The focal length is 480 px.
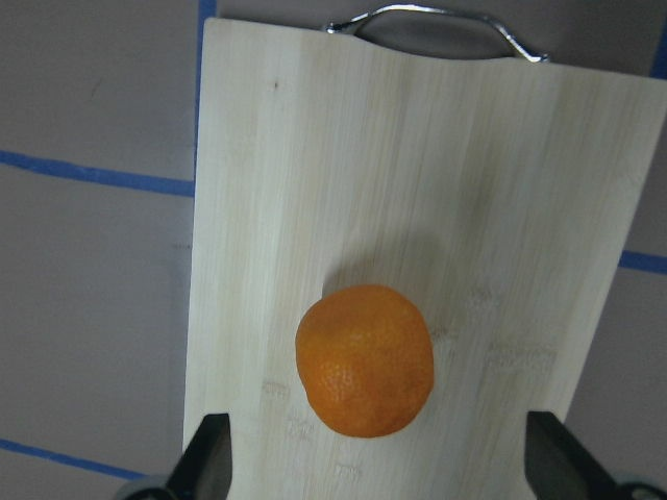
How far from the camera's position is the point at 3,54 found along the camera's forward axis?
9.90 inches

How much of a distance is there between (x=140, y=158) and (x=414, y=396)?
0.607 ft

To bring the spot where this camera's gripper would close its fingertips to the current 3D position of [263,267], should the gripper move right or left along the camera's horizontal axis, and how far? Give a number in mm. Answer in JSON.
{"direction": "left", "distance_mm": 51}

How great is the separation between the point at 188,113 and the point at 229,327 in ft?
0.380

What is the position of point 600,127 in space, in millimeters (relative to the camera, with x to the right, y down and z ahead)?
(113, -52, 208)

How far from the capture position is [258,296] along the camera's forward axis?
0.258m

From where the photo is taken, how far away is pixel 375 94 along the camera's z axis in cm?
21.6

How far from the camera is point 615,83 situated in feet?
0.660

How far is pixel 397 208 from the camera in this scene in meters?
0.232

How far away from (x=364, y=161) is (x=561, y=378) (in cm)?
15.2

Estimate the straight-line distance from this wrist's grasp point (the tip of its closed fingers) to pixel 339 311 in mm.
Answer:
68

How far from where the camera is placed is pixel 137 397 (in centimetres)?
31.2

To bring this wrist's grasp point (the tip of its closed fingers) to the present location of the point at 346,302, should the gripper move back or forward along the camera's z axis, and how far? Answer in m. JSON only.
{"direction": "forward", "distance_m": 0.064}

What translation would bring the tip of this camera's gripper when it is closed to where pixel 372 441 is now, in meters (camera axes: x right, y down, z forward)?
(0.008, 0.052, 0.117)

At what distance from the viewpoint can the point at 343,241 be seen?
0.241m

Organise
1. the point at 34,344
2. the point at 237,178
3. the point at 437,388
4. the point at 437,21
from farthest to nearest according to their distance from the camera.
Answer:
1. the point at 34,344
2. the point at 437,388
3. the point at 237,178
4. the point at 437,21

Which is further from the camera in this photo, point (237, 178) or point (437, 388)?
point (437, 388)

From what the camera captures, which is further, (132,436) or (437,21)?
(132,436)

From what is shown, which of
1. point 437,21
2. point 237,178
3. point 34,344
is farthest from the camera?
point 34,344

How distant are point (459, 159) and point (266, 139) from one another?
9.1 centimetres

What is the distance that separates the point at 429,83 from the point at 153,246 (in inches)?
6.80

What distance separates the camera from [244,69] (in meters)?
0.220

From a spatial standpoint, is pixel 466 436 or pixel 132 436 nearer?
pixel 466 436

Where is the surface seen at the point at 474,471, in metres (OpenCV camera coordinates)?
(0.078, 0.127, 0.276)

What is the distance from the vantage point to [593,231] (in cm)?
22.3

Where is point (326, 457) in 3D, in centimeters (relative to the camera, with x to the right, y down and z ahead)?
(-0.7, 12.4, 28.6)
